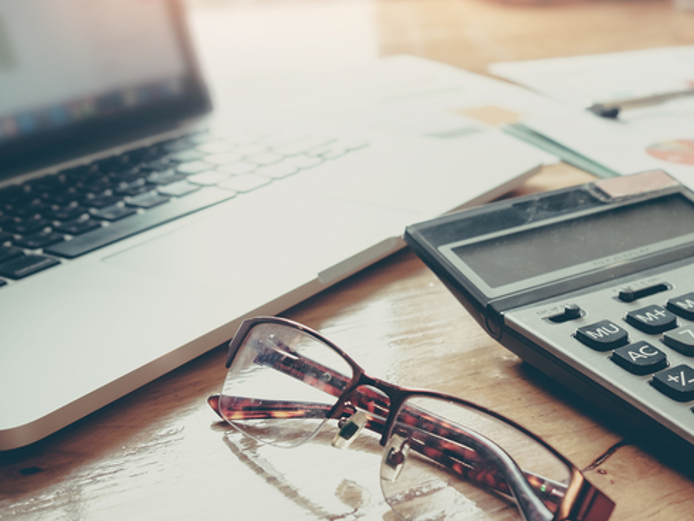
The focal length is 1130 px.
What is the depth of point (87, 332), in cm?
37.3
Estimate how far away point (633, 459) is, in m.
0.329
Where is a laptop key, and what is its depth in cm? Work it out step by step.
Pixel: (138, 223)
Edge pixels: (50, 254), (230, 190)
Span in pixels = √((230 − 50)² + (254 − 190)²) = 191 px
Real span ≈ 7.7 cm
Distance from the camera = focal length × real span ÷ span in pixels = 1130 × 7.7 ÷ 191 = 45.6 cm
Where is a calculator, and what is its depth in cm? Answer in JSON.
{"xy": [656, 313], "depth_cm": 36.5}
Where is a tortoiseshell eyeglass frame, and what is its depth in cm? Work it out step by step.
Pixel: (427, 436)
Edge pixels: (229, 345), (609, 516)
Span in pixels = √((609 − 229)² + (516 − 345)²) = 417 px
Real span ≈ 11.7 cm
Distance from the camera = focal length × real span ÷ span in pixels = 1130 × 11.7 ÷ 417 = 31.7 cm
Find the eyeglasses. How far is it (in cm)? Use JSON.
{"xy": [416, 440], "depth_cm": 32.5}
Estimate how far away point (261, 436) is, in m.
0.344
